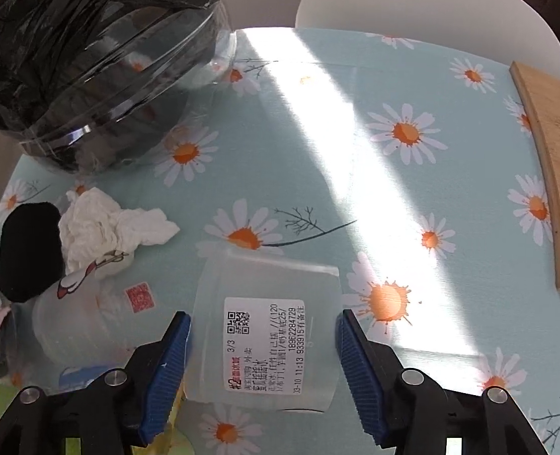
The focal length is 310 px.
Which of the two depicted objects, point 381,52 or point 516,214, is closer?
point 516,214

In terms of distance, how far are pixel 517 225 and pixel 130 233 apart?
0.293m

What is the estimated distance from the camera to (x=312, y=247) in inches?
8.05

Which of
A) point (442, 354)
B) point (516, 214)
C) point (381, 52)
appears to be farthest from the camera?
point (381, 52)

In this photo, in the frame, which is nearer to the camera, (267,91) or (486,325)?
(486,325)

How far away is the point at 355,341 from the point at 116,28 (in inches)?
7.33

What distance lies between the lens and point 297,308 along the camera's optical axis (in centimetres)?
11.5

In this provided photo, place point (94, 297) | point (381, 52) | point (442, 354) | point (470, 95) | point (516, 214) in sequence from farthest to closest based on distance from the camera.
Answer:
point (381, 52), point (470, 95), point (516, 214), point (442, 354), point (94, 297)

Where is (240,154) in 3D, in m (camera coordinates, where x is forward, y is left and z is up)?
(0.240, 0.031, 0.058)

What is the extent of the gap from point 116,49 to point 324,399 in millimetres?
203

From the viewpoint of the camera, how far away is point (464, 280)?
182 mm

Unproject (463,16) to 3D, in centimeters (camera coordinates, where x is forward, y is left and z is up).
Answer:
(27.5, -23.9, 27.1)

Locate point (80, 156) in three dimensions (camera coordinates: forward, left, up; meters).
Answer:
(0.192, 0.147, 0.055)

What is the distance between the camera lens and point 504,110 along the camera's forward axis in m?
0.230

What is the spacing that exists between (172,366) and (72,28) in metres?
0.158

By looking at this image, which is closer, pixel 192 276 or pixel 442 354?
pixel 442 354

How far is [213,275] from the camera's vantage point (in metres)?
0.126

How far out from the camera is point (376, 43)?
0.915 ft

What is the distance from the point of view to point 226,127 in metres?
0.254

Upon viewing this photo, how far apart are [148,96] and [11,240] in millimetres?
166

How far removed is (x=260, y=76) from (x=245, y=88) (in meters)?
0.022

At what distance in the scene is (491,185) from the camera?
0.670ft

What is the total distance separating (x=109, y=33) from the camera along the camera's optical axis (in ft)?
0.407
